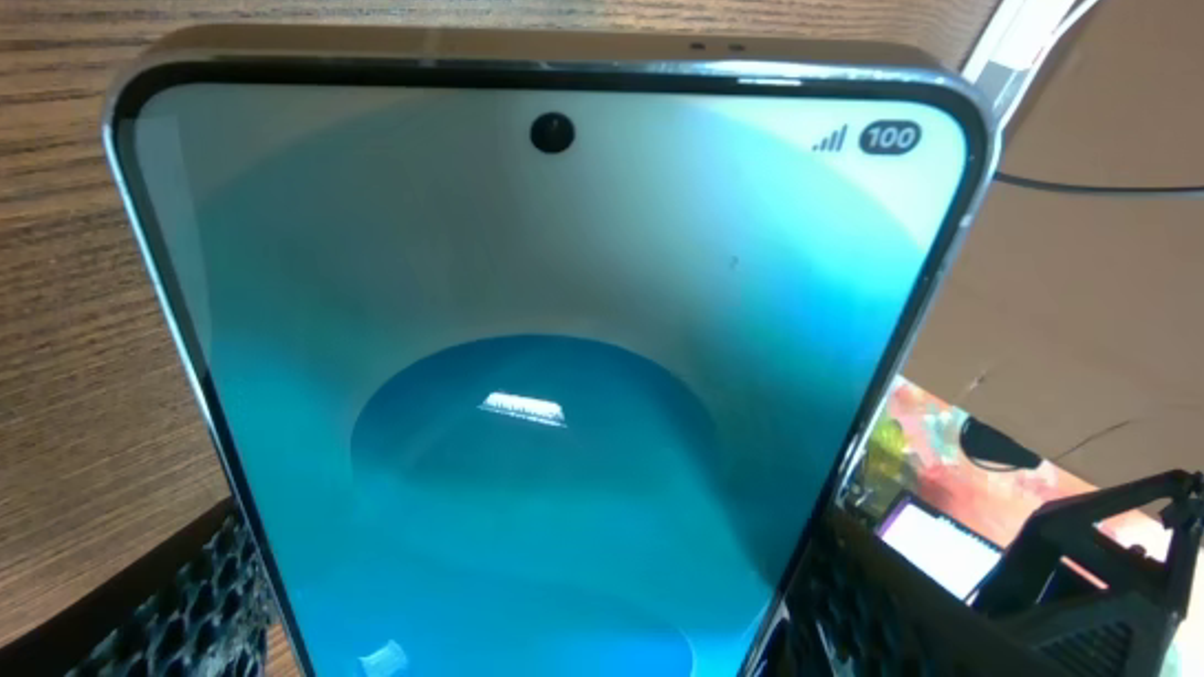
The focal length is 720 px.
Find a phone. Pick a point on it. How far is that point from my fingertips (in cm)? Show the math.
Where the fingertips would meet: pixel (522, 535), depth ≈ 9.5 cm
Phone: pixel (545, 256), depth ≈ 6.2 cm
Ahead = object depth - fingertip depth = 6.2 - 9.5 = -3.3 cm
Right of the fingertips ≈ 0.2 cm
Down from the fingertips ≈ -3.6 cm
Total distance = √(ahead² + right² + down²) = √((-3.3)² + 0.2² + (-3.6)²) = 4.9 cm
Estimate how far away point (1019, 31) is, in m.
0.373
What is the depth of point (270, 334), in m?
0.067
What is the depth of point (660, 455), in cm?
7.6
